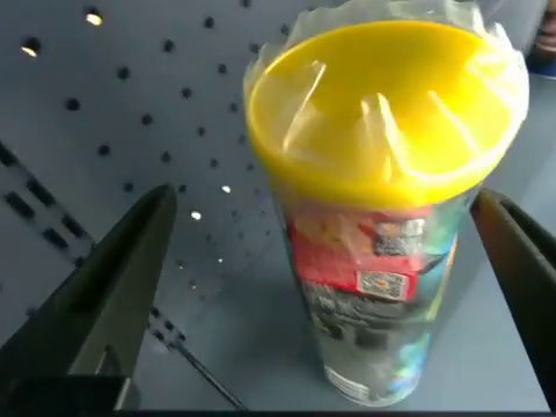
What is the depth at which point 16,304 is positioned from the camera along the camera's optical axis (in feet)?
0.62

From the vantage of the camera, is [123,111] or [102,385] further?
[123,111]

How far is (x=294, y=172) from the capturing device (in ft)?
0.32

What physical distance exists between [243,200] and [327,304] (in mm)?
145

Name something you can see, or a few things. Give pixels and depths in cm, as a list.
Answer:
- upright yellow-lid can (385, 197): 9.1 cm

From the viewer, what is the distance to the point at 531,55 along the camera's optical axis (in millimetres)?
405

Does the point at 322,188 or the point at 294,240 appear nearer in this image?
the point at 322,188

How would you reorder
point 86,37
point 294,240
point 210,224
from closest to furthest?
point 294,240
point 86,37
point 210,224

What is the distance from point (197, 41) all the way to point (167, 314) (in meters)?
0.17

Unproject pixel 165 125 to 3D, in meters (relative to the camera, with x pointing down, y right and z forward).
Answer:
(-0.043, -0.059, 0.207)

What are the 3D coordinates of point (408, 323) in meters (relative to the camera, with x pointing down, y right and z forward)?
(0.046, 0.051, 0.147)

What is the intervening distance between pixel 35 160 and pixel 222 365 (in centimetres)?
17.4

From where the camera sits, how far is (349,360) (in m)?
0.18

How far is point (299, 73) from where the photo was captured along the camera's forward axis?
0.10 metres

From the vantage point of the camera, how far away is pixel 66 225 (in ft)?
0.62

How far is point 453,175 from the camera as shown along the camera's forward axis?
0.09m

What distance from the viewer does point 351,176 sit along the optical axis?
92mm

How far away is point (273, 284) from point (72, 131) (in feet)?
0.59
